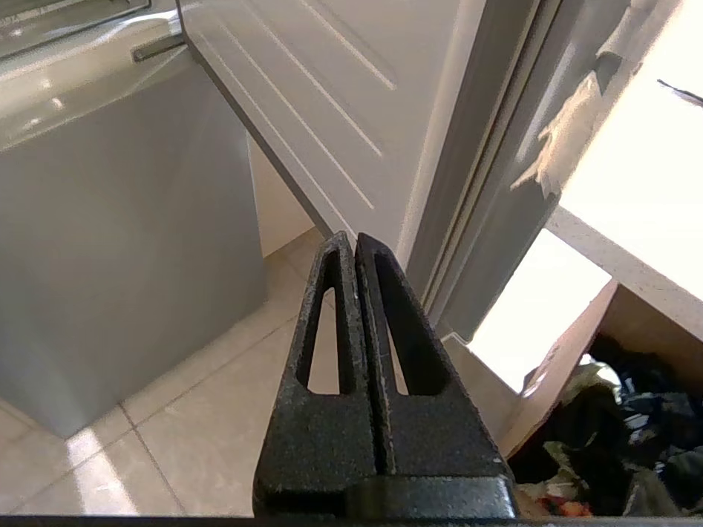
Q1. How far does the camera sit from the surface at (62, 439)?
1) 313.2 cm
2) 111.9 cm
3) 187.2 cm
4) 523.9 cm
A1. 2

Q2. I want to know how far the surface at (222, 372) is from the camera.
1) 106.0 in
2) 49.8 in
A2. 2

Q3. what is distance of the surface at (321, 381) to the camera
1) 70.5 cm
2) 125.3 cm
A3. 2

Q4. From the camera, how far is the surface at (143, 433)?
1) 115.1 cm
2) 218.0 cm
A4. 1

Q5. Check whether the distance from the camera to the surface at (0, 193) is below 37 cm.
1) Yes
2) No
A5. 2

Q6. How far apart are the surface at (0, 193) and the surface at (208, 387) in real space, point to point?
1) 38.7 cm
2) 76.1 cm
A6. 2

